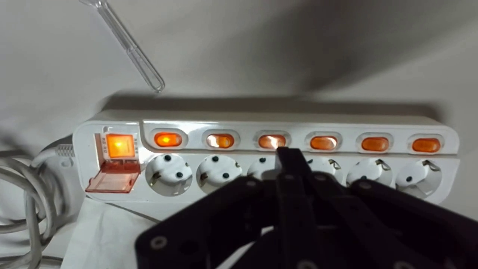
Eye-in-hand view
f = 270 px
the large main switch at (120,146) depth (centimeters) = 22.0
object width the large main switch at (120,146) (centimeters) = 2.3
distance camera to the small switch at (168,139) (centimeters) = 21.9
